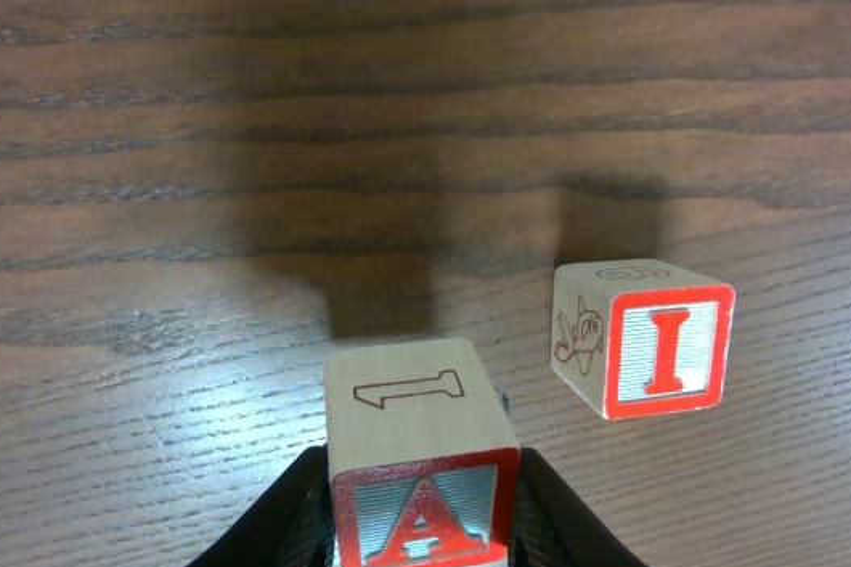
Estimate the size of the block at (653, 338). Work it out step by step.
Physical size: about 4.0 cm
Edges: (553, 338), (728, 338)
Apparent size = 728 - 553 = 175 px
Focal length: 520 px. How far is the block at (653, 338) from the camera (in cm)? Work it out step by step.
Depth = focal length * physical size / apparent size = 520 * 4.0 / 175 = 11.9 cm
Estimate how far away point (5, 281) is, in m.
0.117
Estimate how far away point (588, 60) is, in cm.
12.6
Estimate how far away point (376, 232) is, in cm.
12.8
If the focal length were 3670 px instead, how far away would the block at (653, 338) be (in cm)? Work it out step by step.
Depth = focal length * physical size / apparent size = 3670 * 4.0 / 175 = 83.9 cm
